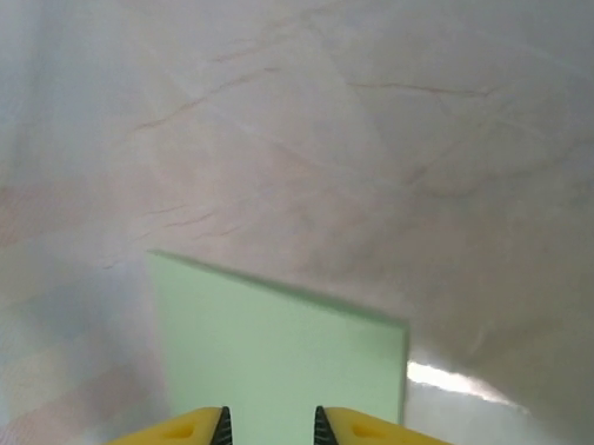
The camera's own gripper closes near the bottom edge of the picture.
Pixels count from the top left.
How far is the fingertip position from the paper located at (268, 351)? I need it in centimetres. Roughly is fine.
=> About 4cm
